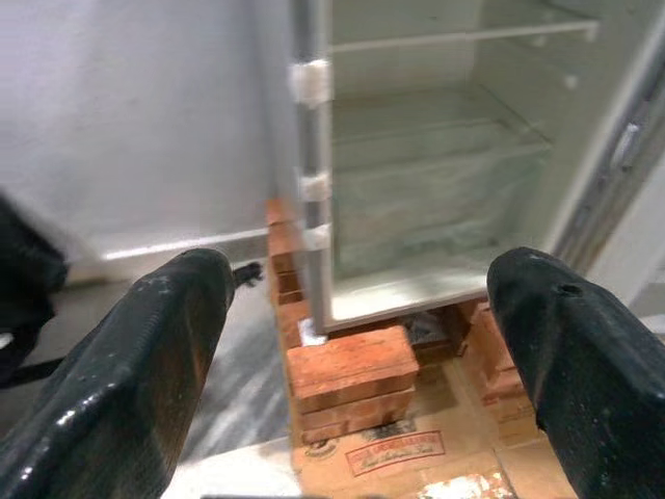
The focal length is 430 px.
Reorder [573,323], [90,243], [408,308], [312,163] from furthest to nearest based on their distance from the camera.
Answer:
[90,243]
[408,308]
[312,163]
[573,323]

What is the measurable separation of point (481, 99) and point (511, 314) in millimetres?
798

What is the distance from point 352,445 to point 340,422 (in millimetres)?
68

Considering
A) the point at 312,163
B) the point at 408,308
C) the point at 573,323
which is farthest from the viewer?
the point at 408,308

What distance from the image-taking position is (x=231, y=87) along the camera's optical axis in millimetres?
826

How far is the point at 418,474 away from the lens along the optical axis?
2.449ft

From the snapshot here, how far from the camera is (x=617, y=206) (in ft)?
1.903

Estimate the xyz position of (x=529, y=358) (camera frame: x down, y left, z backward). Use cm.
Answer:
(2.1, -3.9, -8.3)

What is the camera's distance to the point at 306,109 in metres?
0.420

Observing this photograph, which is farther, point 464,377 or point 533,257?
point 464,377

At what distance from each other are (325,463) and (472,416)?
0.294 m

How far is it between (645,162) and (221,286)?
2.016 feet

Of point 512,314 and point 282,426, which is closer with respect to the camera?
point 512,314

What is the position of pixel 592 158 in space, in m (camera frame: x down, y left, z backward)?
(-0.126, -0.360, -0.580)

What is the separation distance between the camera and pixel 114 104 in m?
0.797

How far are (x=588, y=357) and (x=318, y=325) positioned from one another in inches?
25.14

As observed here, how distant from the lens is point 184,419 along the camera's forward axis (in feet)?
0.245

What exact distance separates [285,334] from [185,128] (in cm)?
46.5

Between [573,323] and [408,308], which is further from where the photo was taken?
[408,308]

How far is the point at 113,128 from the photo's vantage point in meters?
0.825

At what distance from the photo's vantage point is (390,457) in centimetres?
76.6

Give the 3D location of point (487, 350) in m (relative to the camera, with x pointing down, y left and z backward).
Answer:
(0.184, -0.282, -0.767)

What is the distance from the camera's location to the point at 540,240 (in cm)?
72.9
